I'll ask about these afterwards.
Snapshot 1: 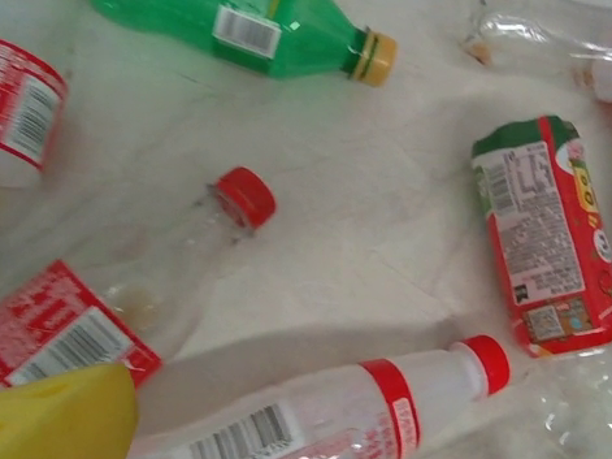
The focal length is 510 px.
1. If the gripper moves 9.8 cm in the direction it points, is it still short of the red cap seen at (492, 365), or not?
yes
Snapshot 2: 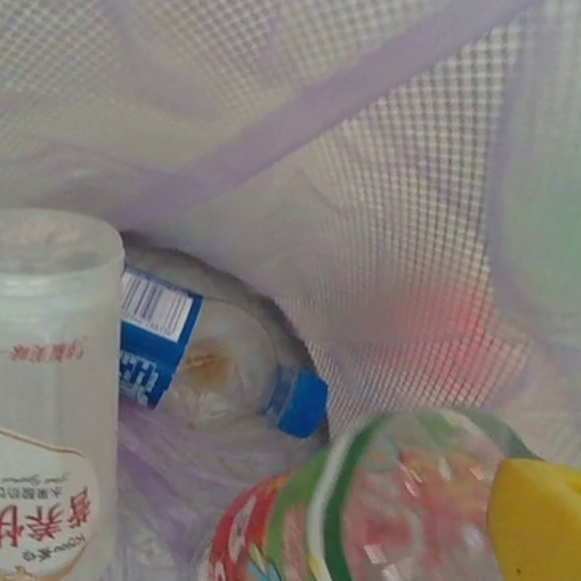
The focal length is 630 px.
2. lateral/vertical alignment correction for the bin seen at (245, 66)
0.6 cm to the right / 4.8 cm up
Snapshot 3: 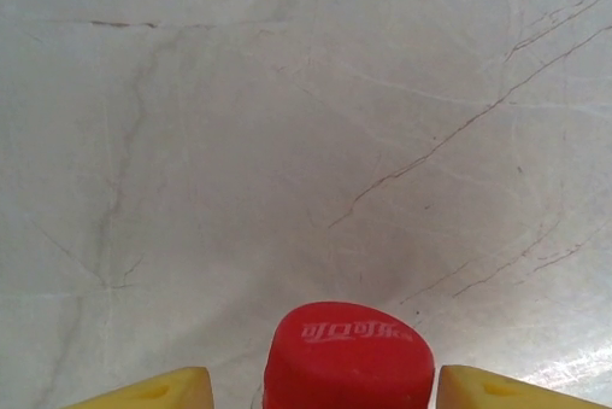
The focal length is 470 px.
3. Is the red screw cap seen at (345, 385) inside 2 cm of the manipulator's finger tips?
yes
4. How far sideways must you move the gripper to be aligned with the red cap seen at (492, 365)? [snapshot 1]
5.7 cm to the right
